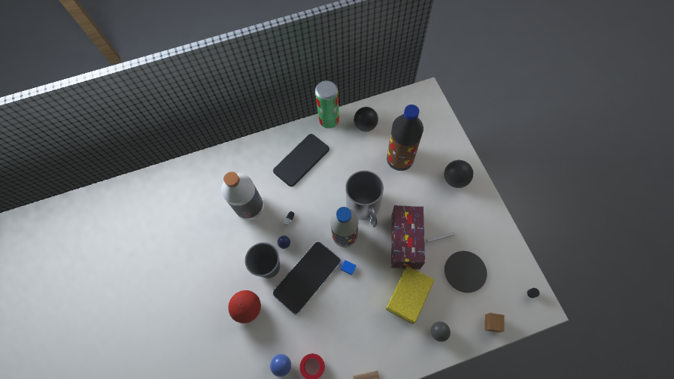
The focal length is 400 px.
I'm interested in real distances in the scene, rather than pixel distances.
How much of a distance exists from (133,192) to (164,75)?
0.301 m

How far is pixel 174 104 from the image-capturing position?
3.310ft

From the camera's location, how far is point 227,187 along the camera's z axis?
0.838 metres

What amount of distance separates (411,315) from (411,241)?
0.500 feet

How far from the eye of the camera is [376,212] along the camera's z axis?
3.081ft

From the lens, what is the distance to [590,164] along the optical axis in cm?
168.9

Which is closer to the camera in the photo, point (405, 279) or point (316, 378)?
point (316, 378)

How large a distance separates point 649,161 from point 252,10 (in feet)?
6.449

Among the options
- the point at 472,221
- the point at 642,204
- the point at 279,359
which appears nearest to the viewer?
the point at 279,359

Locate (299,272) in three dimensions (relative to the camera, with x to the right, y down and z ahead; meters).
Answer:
(-0.085, 0.185, 0.899)

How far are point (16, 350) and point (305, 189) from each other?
709 mm

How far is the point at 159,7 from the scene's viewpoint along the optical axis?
83.40 inches

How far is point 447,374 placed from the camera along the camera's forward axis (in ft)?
4.589

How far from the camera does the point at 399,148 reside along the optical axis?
90.1 cm

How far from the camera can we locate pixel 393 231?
0.877 m

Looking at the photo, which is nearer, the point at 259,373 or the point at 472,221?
the point at 259,373

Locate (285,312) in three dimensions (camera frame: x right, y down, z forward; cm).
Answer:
(-11.2, 26.7, 87.5)
